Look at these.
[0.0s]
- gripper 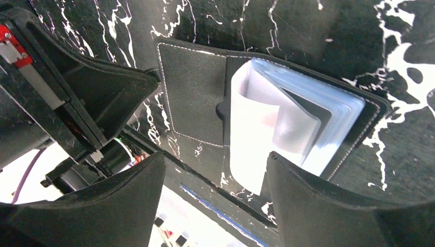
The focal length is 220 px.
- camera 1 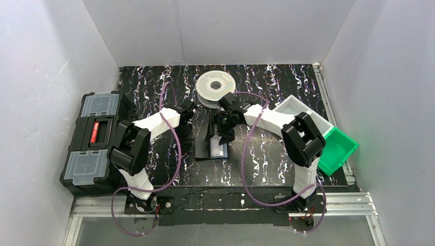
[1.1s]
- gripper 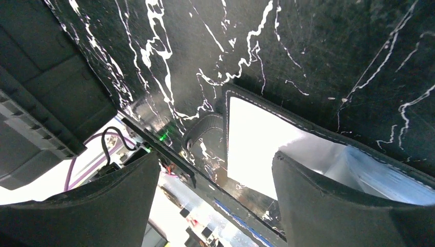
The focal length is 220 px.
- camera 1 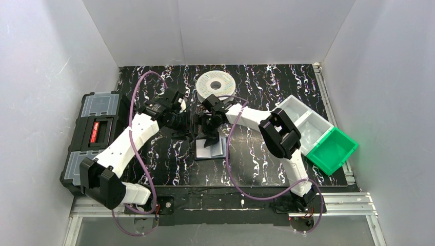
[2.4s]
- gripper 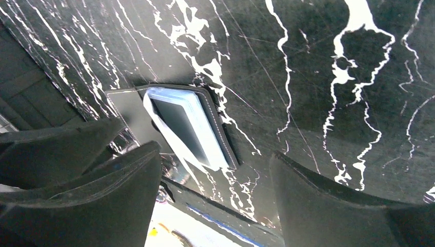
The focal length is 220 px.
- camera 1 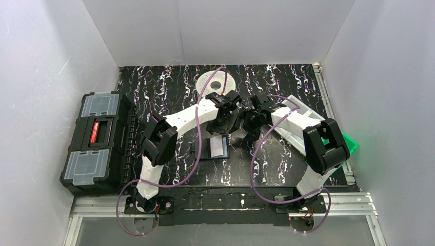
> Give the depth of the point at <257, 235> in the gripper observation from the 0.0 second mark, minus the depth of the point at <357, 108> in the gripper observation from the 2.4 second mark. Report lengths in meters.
0.23 meters
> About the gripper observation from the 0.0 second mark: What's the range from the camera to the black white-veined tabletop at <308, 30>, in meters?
0.12 meters
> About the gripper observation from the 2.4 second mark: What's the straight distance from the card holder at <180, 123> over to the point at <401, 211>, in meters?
0.19 meters
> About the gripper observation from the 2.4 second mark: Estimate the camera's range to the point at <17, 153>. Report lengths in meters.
0.14 meters
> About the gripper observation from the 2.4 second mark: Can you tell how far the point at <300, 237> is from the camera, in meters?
0.10 meters
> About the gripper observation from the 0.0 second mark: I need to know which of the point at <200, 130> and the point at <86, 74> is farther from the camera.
The point at <200, 130>
